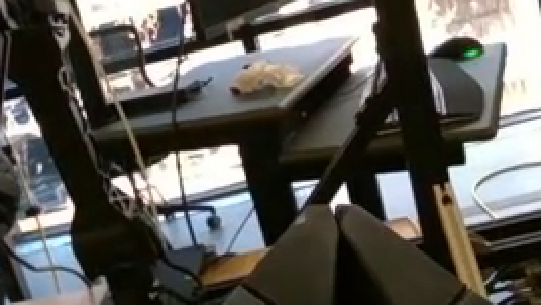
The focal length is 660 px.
the spot at (x=323, y=45) depth estimate:
1.63m
the spot at (x=352, y=95) observed depth:
1.39m
closest to lens, the spot at (x=124, y=21) or the spot at (x=152, y=293):
The spot at (x=152, y=293)
the spot at (x=210, y=19) camera range:
1.09m
camera-nearest of the spot at (x=475, y=31) and the spot at (x=277, y=190):
The spot at (x=277, y=190)
